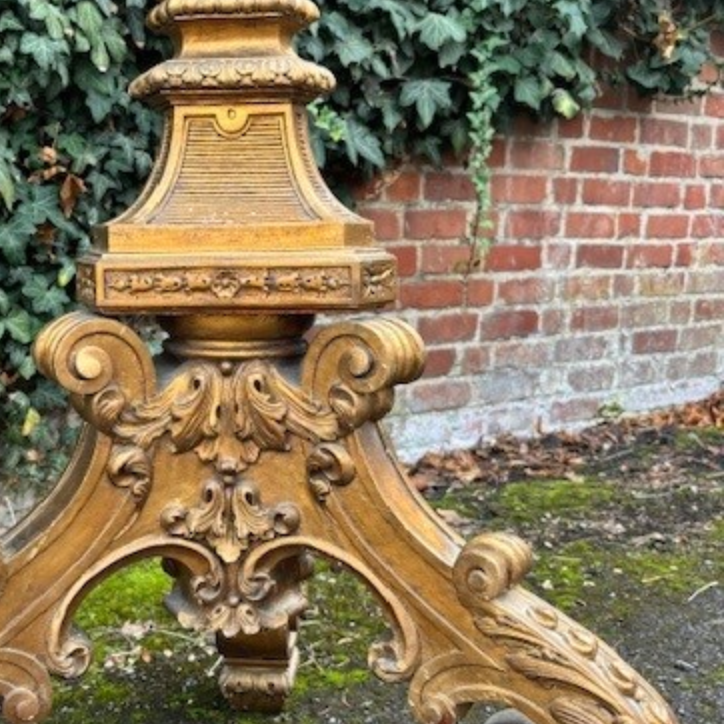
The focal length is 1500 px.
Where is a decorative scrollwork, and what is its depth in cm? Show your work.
Position in the image: (363, 367)
Edges: (315, 399), (415, 331)
Apparent span = √((415 - 315)² + (399 - 331)²) = 121 px
Physical span ≈ 8.5 cm
Depth = focal length · physical span / apparent span = 1500 · 8.5 / 121 = 105.4 cm
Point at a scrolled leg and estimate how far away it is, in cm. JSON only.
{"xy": [561, 685], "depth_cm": 102.1}
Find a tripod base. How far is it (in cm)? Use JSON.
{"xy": [241, 579], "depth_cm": 111.0}
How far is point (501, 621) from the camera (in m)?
1.03
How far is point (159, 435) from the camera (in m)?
1.08
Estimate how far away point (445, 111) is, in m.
2.34
